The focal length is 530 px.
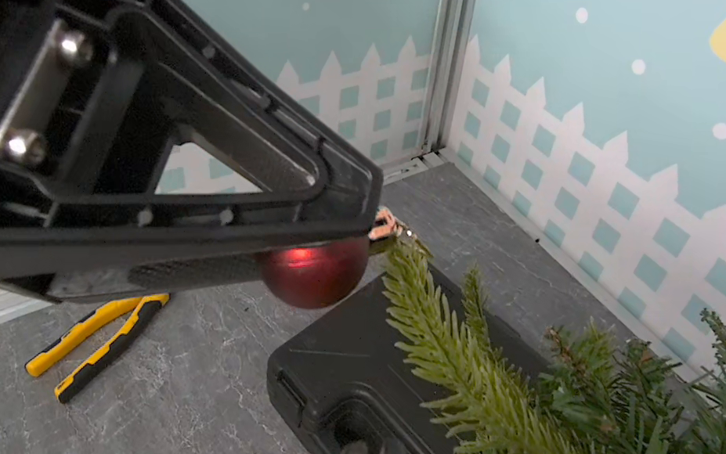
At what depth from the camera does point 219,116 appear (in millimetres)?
129

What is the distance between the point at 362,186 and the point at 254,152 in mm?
30

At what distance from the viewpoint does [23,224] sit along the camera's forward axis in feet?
0.328

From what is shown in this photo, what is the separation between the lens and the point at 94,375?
49.0 centimetres

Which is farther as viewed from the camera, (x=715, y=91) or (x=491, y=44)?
(x=491, y=44)

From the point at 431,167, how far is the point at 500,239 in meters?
0.167

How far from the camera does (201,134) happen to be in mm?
137

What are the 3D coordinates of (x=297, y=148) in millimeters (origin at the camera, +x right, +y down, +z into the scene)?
(-15, -18, 123)

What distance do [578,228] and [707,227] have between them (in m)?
0.154

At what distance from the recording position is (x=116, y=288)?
12.7cm

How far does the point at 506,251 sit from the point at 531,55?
226 millimetres

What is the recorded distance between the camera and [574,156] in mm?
615

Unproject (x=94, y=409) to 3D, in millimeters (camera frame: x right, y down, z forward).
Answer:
(-230, 145, 471)

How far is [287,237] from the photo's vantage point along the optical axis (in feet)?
0.377

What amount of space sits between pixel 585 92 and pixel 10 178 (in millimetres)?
587

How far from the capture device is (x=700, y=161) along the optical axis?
1.609 feet

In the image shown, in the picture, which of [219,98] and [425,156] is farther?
[425,156]

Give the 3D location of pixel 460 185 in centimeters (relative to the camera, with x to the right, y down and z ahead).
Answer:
(13.6, -5.6, 72.5)

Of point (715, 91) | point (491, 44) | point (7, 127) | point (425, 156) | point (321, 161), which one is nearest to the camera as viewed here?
point (7, 127)

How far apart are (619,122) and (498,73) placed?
0.592ft

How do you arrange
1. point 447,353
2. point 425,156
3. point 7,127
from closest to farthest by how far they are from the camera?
point 7,127, point 447,353, point 425,156

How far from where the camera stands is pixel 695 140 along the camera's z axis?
48.7 centimetres
